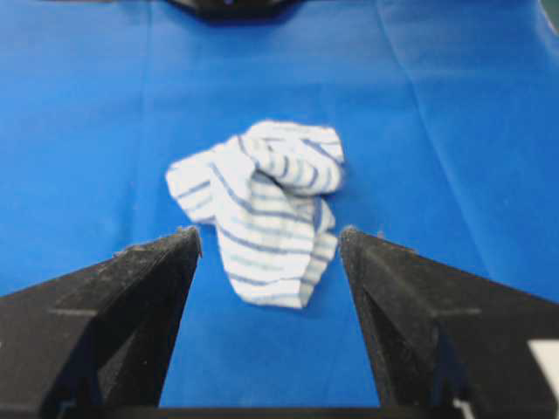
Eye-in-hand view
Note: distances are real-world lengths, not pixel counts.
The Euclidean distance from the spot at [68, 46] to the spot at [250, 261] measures 41 cm.
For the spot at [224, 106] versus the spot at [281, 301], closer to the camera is the spot at [281, 301].
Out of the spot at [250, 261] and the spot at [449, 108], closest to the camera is the spot at [250, 261].
